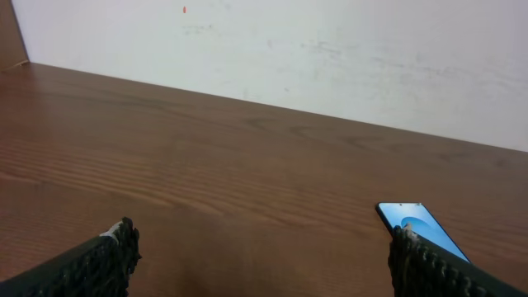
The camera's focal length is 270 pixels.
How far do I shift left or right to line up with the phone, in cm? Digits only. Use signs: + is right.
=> 17.8
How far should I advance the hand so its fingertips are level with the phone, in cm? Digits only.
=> 21.2
